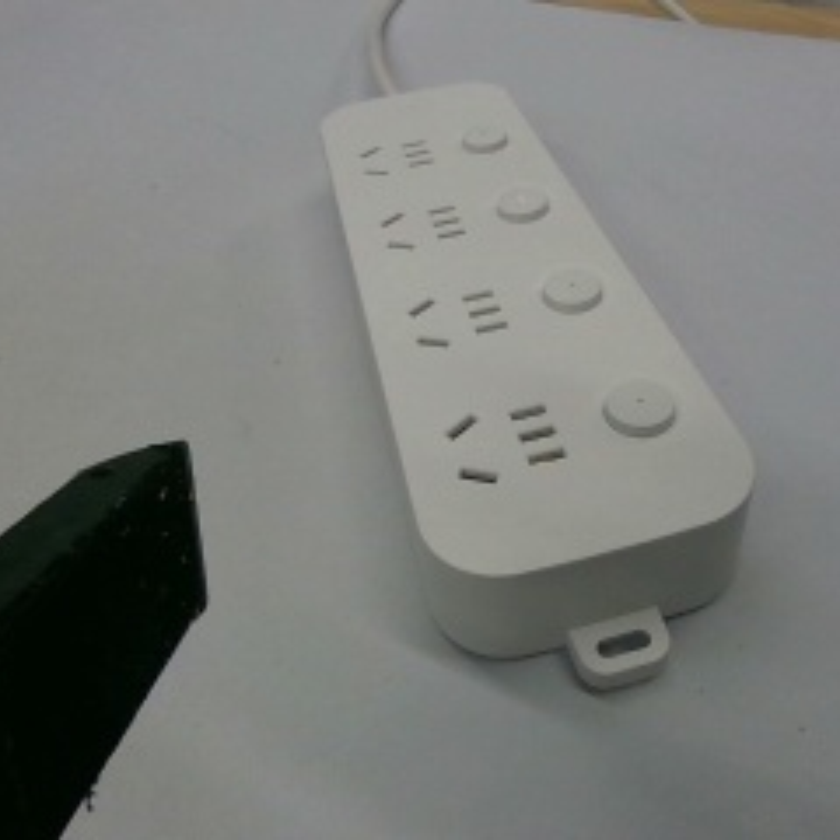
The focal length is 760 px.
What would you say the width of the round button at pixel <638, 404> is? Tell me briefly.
0.6in or so.

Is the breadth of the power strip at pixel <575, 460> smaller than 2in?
Nope.

